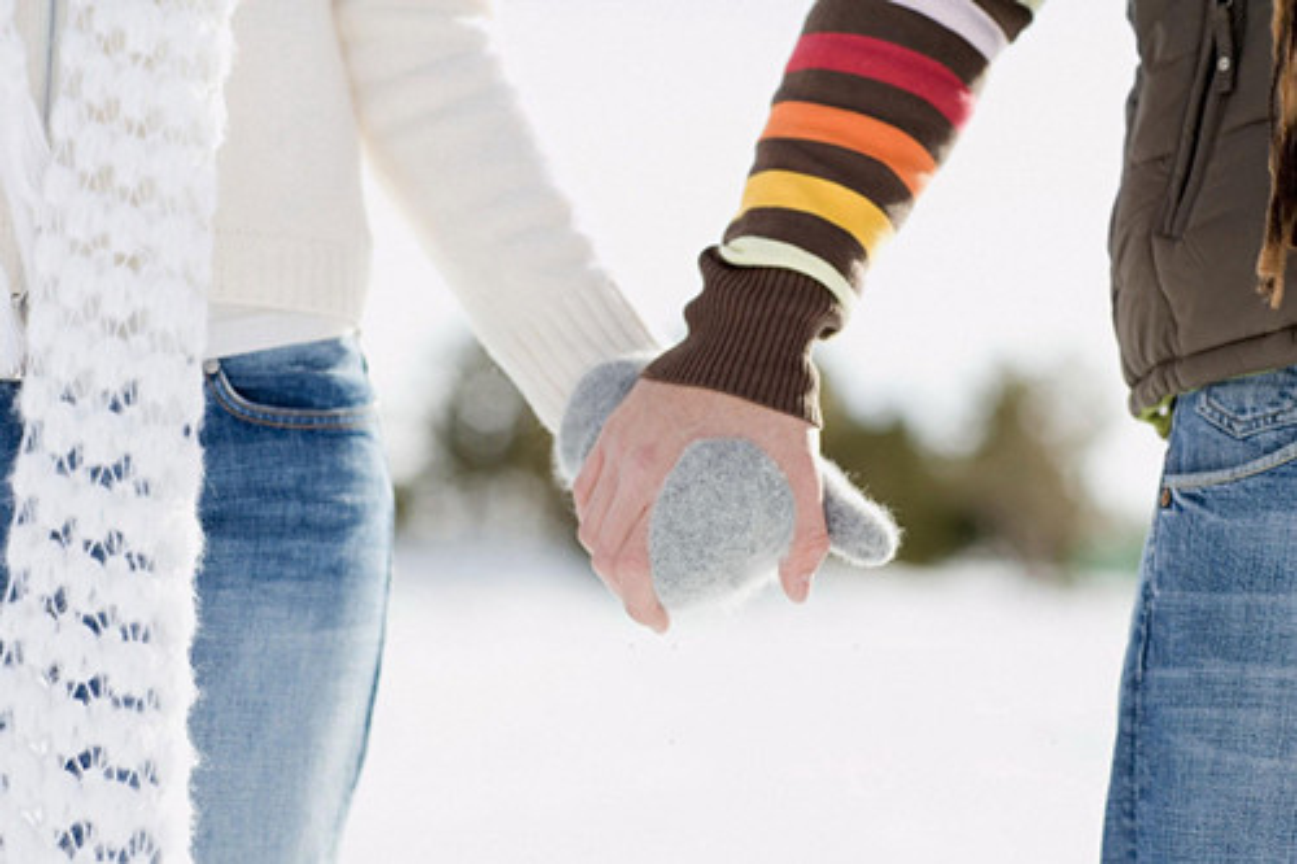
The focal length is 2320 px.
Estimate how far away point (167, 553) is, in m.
1.142
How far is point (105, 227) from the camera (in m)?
1.159
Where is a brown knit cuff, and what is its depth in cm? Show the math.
Pixel: (753, 336)
Edge pixels: (649, 364), (841, 325)
Span in the image = sqrt((841 - 649)^2 + (364 - 325)^2) = 196 px
Real span ≈ 10.5 cm
Depth = focal length * real span / span in the image = 2320 * 10.5 / 196 = 124.3 cm
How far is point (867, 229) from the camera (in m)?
1.268
